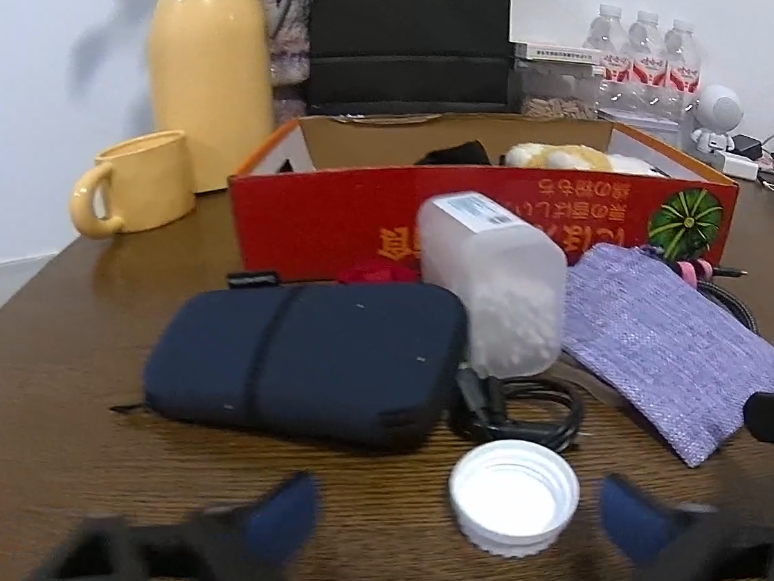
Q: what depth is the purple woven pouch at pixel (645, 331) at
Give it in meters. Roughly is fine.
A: That's 0.24 meters.
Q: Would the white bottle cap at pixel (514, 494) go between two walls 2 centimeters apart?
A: no
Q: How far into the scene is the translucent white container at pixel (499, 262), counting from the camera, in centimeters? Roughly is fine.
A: It's roughly 21 centimeters from the lens.
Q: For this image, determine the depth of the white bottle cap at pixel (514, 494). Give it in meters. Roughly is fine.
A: 0.16 meters or so.
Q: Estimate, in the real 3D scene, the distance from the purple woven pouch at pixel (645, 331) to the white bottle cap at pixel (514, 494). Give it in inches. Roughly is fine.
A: roughly 5 inches
